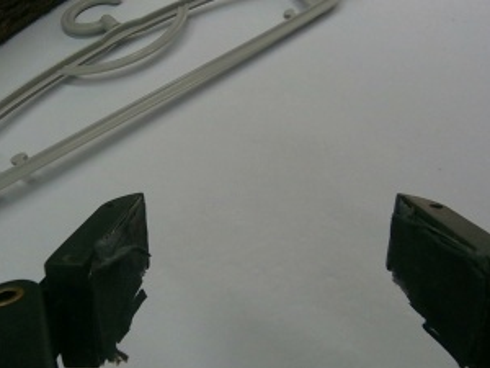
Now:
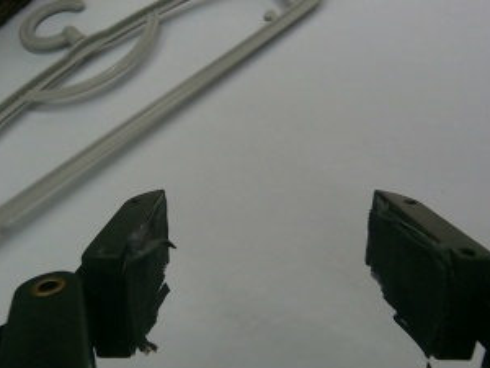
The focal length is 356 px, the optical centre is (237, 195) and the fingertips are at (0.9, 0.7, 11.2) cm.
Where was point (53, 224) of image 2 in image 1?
[75, 179]
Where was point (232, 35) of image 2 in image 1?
[253, 29]
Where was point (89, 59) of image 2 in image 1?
[121, 45]
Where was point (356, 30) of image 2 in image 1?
[369, 30]
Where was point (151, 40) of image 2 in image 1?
[178, 30]
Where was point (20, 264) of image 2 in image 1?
[43, 210]
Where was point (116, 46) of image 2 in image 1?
[147, 35]
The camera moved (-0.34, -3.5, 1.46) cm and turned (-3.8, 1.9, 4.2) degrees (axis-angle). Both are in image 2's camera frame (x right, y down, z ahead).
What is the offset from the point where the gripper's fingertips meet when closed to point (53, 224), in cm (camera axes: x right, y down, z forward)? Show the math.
In image 1: (75, 179)
Lens distortion: small
With the camera's turn undone = (75, 179) rotated by (3.8, -1.9, -4.2) degrees = (58, 167)
Parallax in y = 167 − 224 = -57 px
Pixels from centre = 167 − 195 = -28 px
Depth = (focal length × move down − pixels from centre × move ahead) / parallax = (356 × (-3.5) − (-28) × 1.46) / (-57) = (-1246 − (-40.88)) / (-57) = -1205.12 / (-57) = 21.1 cm
Right of the camera = (x − centre x) × depth / focal length = (53 − 237) × 21.1 / 356 = -10.9 cm
Down from the camera = (y − centre y) × depth / focal length = (224 − 195) × 21.1 / 356 = 1.7 cm
From the fingertips = (right, down, depth) − fingertips = (-10.9, 1.7, 21.1) − (0.9, 0.7, 11.2) = (-11.8, 1.0, 9.9) cm
Between the fingers? no
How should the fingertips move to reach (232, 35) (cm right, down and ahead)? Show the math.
In image 1: (253, 29)
Lens distortion: small
With the camera's turn undone = (253, 29) rotated by (3.8, -1.9, -4.2) degrees = (228, -1)
Parallax in y = -1 − 35 = -36 px
Pixels from centre = -1 − 195 = -196 px
Depth = (focal length × move down − pixels from centre × move ahead) / parallax = (356 × (-3.5) − (-196) × 1.46) / (-36) = (-1246 − (-286.16)) / (-36) = -959.84 / (-36) = 26.7 cm
Right of the camera = (x − centre x) × depth / focal length = (232 − 237) × 26.7 / 356 = -0.4 cm
Down from the camera = (y − centre y) × depth / focal length = (35 − 195) × 26.7 / 356 = -12.0 cm
From the fingertips = (right, down, depth) − fingertips = (-0.4, -12.0, 26.7) − (0.9, 0.7, 11.2) = (-1.3, -12.7, 15.5) cm
Between the fingers? no
